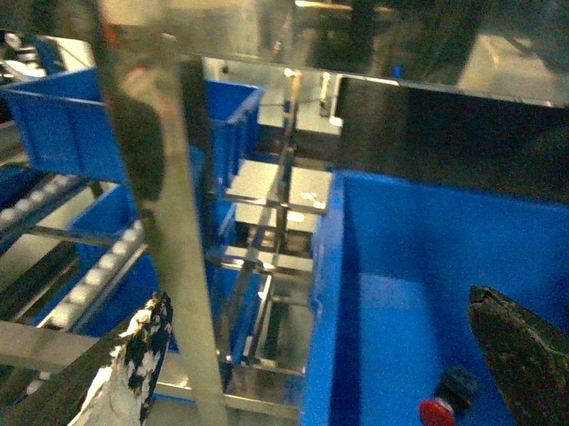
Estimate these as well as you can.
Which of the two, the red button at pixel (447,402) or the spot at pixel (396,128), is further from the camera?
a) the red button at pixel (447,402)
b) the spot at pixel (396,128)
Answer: b) the spot at pixel (396,128)
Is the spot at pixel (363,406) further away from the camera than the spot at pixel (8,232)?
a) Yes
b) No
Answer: b) No
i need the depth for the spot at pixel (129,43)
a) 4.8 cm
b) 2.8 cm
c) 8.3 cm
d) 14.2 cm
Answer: d) 14.2 cm
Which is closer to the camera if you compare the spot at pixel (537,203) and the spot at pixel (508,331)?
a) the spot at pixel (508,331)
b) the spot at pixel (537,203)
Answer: a) the spot at pixel (508,331)
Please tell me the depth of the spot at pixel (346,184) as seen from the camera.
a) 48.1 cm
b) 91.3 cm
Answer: a) 48.1 cm
